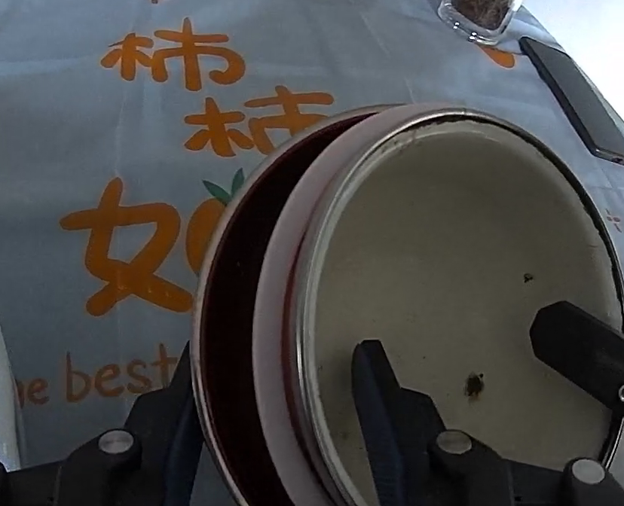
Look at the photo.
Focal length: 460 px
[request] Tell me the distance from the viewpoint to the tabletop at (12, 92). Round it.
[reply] Approximately 19 centimeters.
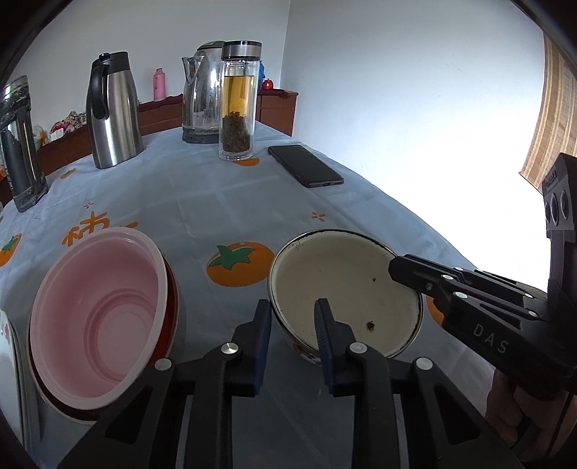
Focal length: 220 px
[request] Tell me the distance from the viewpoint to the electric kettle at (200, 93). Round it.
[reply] Approximately 37 centimeters.
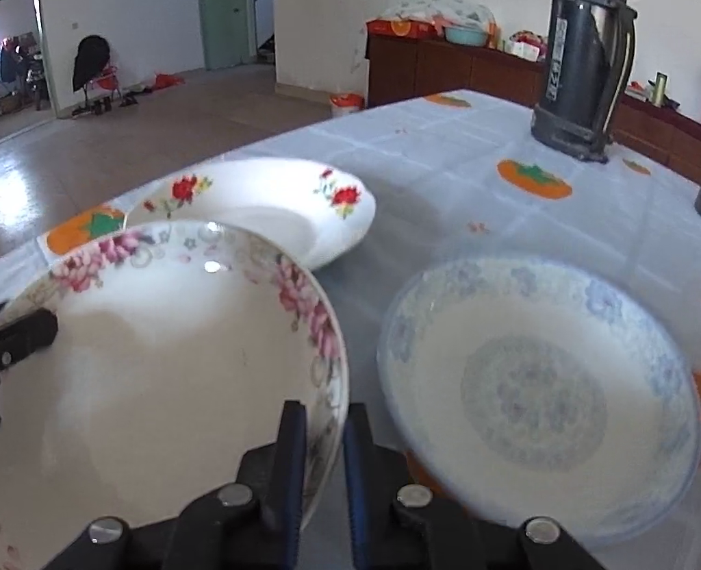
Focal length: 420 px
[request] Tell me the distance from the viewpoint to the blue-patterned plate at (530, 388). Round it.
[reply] Approximately 20 centimeters.
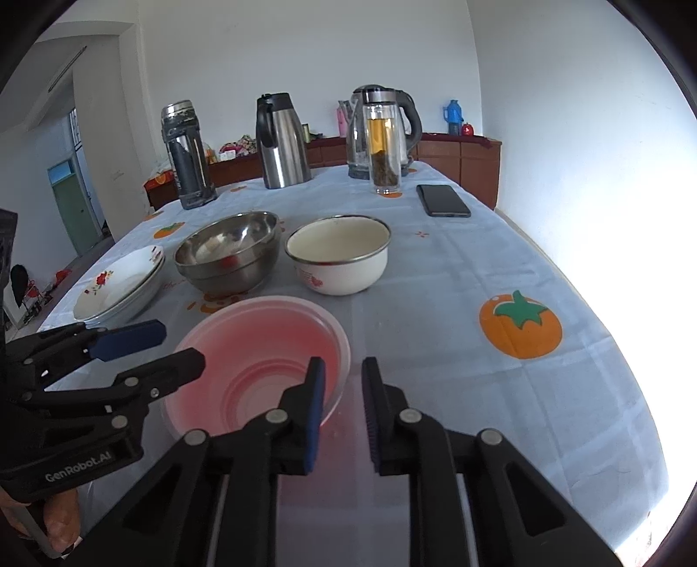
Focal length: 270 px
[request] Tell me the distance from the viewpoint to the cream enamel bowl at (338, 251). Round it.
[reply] Approximately 30 centimeters.
